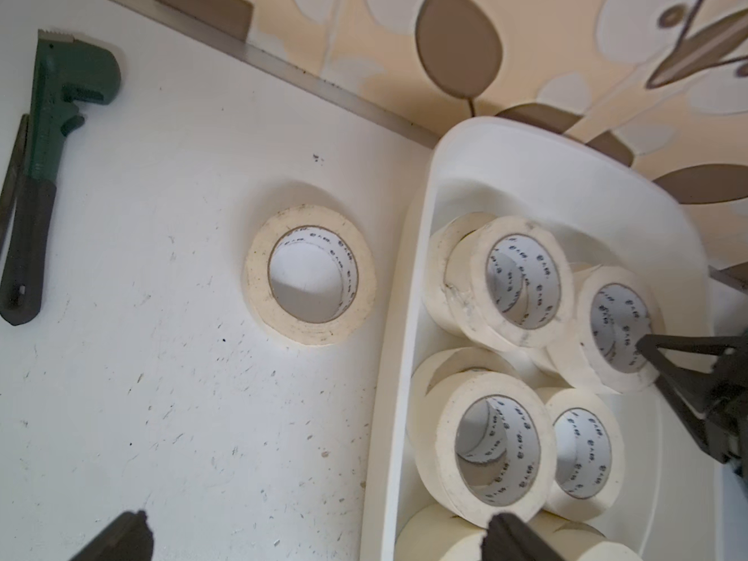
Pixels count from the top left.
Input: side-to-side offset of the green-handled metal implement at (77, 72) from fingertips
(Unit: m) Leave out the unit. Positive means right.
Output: -0.196
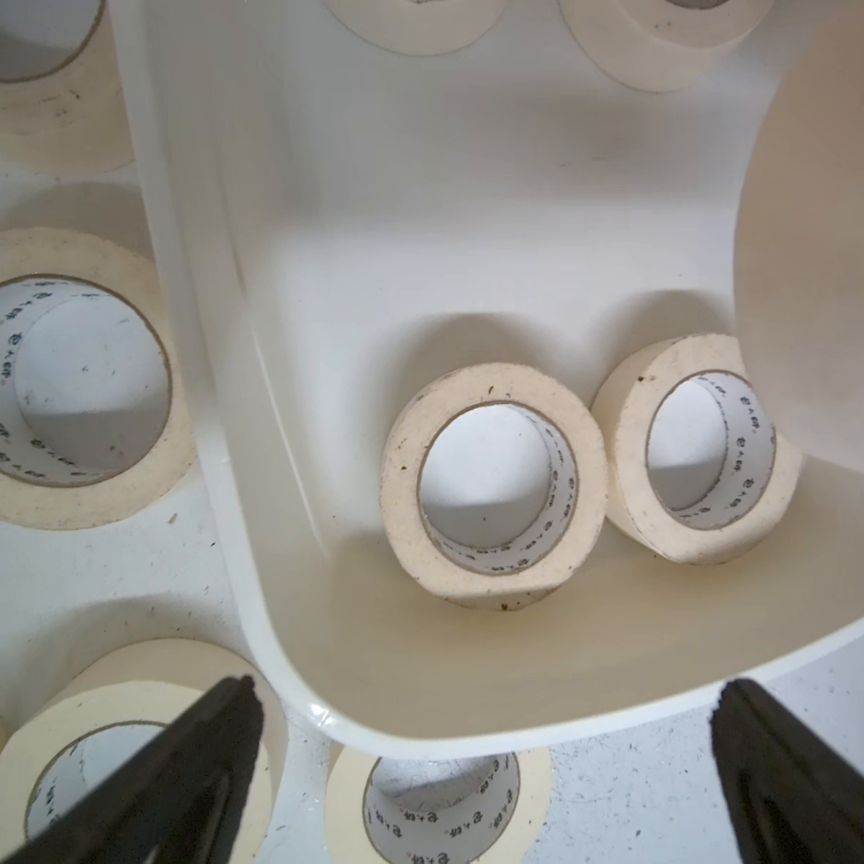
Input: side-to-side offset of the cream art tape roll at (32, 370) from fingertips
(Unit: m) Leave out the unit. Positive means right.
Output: -0.209
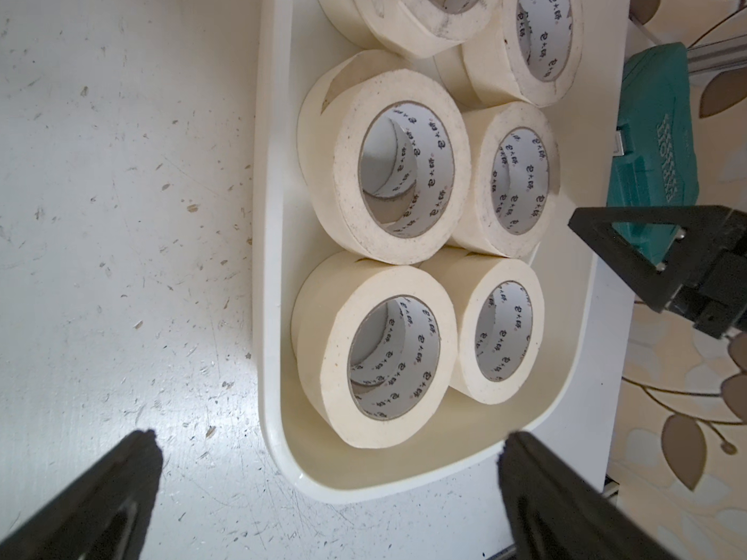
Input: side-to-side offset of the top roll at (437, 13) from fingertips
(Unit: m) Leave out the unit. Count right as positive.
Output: 0.067
